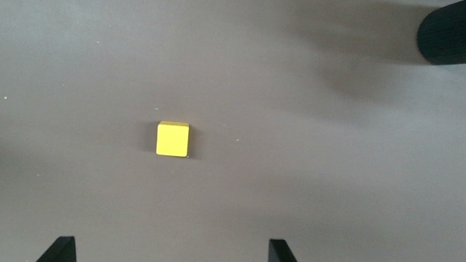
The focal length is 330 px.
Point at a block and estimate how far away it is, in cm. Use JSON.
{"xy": [173, 134], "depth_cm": 52.4}
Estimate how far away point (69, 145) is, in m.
0.582
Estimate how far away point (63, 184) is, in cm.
59.2
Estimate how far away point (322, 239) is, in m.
0.601
